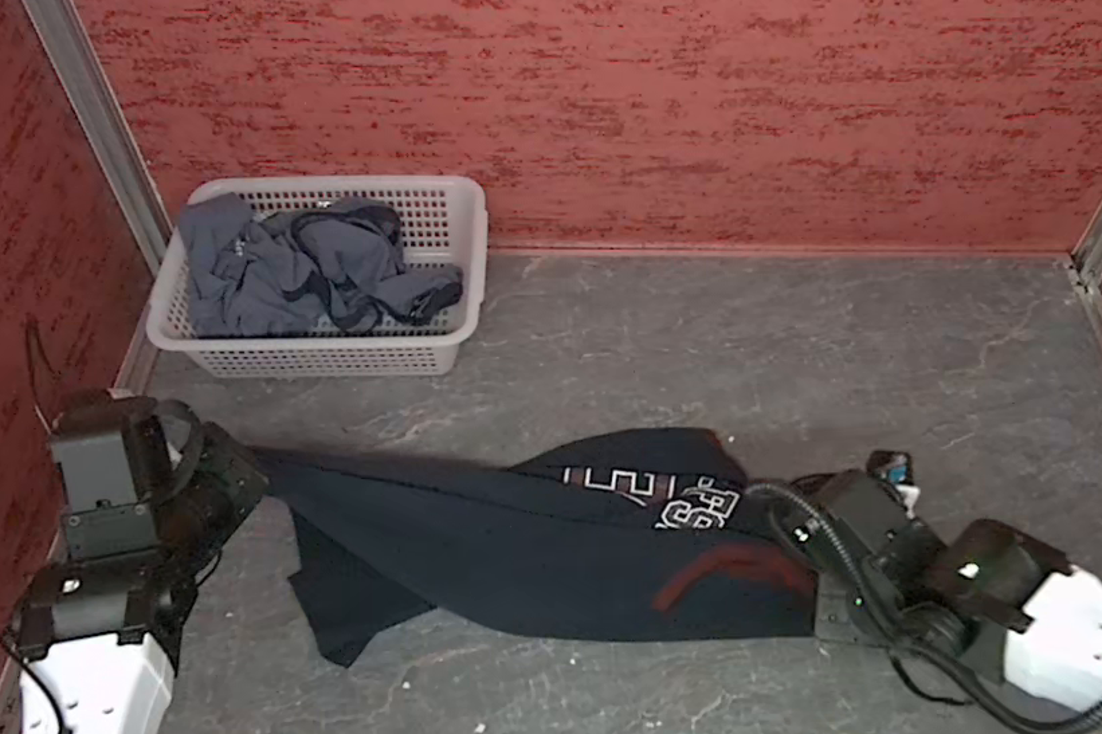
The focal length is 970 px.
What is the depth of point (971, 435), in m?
1.072
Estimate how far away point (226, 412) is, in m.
1.086
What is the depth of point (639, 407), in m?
1.089
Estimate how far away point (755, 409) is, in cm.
109.4
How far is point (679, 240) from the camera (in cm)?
126.6
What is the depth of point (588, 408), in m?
1.094
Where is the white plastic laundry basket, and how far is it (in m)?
(443, 220), 1.204 m
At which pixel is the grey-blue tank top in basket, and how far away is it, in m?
(247, 266), 1.108 m
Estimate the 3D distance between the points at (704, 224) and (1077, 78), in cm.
45.2
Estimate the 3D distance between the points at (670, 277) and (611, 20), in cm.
34.2
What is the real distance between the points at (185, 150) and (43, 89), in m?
0.171
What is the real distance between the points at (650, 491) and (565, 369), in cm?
21.0
